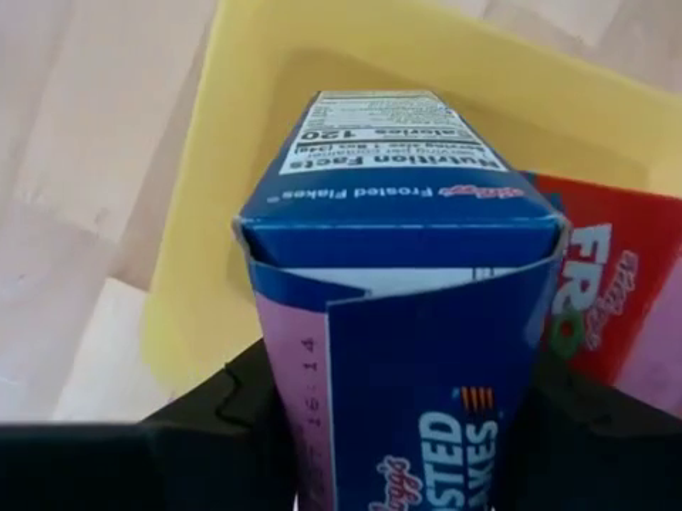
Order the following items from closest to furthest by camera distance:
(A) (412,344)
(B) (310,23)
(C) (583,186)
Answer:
(A) (412,344) < (C) (583,186) < (B) (310,23)

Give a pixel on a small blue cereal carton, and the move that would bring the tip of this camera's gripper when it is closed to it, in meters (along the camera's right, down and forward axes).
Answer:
(404, 286), offset (-0.004, -0.014, -0.052)

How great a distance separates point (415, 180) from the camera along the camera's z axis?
6.6cm

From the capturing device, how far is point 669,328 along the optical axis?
78 mm

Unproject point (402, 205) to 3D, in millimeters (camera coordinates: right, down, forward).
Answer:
(8, -6, 59)

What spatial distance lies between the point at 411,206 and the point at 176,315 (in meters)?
0.170

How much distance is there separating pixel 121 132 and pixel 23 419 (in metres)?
0.142

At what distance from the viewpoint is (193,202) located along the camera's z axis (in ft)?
0.631

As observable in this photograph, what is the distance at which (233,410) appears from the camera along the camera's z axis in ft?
0.203

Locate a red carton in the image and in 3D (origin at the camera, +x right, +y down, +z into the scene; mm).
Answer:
[631, 312], at (51, 10, 80)

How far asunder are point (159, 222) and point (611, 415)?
17.8cm

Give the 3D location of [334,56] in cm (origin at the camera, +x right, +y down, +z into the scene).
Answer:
(-0.3, -7.8, 18.0)

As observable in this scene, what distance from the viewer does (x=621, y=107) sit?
18.8 cm

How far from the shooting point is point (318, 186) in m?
0.065

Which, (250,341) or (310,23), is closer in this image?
(310,23)

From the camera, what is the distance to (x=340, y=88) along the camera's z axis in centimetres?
18.3

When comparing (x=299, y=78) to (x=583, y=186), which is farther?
(x=299, y=78)

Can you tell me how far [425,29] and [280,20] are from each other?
0.056m

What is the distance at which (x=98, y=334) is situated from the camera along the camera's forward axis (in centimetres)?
20.5
